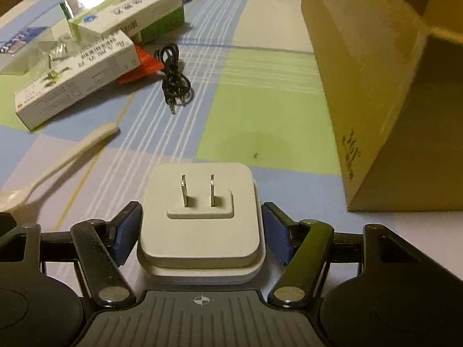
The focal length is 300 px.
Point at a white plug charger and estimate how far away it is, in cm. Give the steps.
Position in the image: (202, 219)
Edge pixels: (142, 221), (262, 222)
Size in the image = sqrt((262 - 142)**2 + (222 - 221)**2) = 120 px
Physical size ~ 5.0 cm
Depth = focal length * physical size / size in the image = 300 * 5.0 / 120 = 12.5 cm
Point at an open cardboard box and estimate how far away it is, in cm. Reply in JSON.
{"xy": [402, 59], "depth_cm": 11.0}
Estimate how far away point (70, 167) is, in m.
0.218
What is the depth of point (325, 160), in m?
0.211
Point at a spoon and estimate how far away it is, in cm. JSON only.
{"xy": [69, 160], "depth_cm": 21.7}
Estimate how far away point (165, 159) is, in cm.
22.1
